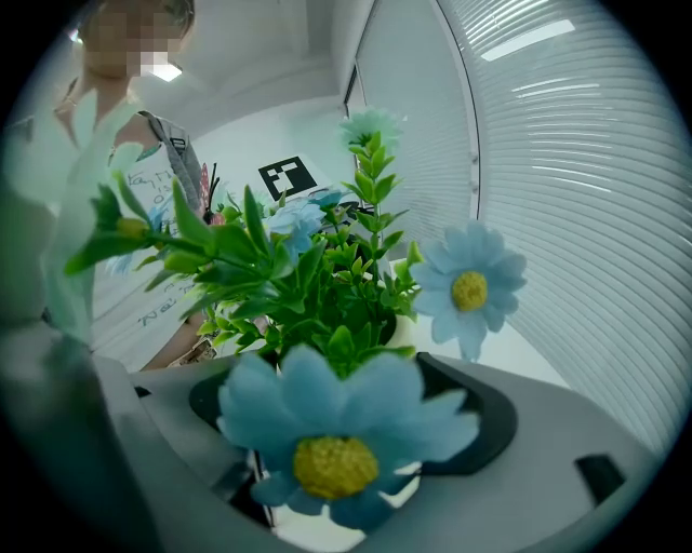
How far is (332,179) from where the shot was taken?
6.959ft

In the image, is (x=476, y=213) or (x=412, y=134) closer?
(x=476, y=213)

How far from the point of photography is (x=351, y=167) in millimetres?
2073

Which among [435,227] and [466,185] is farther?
[435,227]

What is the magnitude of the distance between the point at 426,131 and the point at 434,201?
335 millimetres

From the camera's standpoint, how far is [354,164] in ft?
6.736

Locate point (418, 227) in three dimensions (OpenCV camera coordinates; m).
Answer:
(0.425, -0.283, 0.895)

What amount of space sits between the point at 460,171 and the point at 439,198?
17.4 cm

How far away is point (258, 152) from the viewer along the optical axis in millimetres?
1809

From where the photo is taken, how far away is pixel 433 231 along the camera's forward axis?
0.770 meters

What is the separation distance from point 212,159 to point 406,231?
9.062ft

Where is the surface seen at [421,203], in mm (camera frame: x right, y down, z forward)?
(406, -392, 805)

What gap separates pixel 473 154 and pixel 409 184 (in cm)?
51.0

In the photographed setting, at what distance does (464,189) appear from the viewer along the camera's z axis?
19.29 inches

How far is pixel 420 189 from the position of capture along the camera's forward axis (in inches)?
30.44

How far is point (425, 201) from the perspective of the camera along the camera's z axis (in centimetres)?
76.1
